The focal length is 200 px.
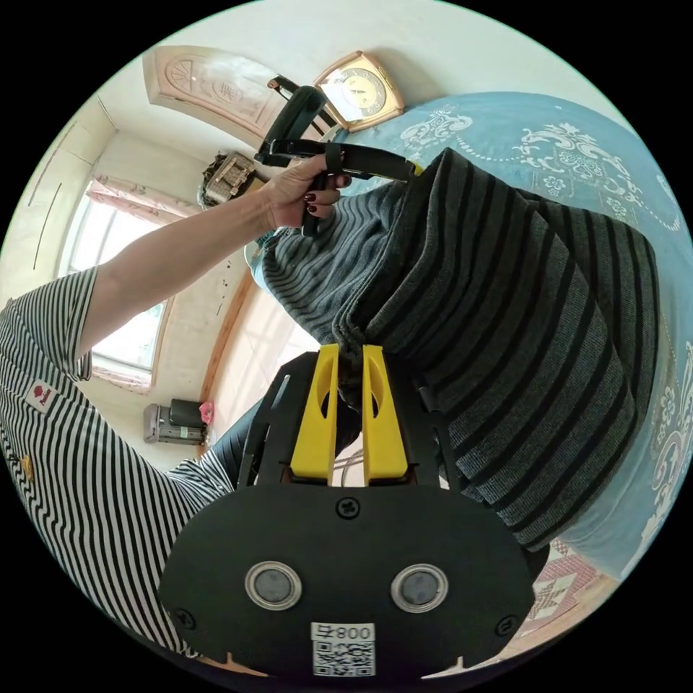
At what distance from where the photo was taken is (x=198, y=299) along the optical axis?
2.668m

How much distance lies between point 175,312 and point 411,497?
377.0cm

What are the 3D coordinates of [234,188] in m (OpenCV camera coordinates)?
(-1.249, -1.803, 1.562)

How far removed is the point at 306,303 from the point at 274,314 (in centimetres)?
182.0

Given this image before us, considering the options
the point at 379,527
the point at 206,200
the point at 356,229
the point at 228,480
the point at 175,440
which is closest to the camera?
the point at 379,527

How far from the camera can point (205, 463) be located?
326mm

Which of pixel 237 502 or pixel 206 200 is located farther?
pixel 206 200

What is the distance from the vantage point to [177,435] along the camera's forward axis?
109.11 inches

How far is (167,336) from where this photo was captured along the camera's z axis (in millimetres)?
2541

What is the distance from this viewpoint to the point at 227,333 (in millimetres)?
3148

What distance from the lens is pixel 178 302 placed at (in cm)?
246.1

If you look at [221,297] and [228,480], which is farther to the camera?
[221,297]

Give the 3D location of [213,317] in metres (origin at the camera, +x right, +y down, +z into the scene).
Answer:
(-2.291, -0.599, 2.943)

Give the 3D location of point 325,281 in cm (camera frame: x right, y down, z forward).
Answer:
(-5.0, -15.4, 42.3)

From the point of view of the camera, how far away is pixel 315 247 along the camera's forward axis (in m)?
0.473

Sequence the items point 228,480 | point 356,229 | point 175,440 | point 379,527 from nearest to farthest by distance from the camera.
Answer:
point 379,527
point 228,480
point 356,229
point 175,440

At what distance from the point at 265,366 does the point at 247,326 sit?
101.6cm

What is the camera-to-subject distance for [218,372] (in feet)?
10.339

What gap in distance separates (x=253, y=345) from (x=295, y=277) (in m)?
2.054

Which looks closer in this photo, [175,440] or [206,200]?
[206,200]

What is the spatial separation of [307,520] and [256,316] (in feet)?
8.984

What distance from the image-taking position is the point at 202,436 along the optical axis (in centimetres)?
307.3

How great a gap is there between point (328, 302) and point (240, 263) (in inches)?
129.50
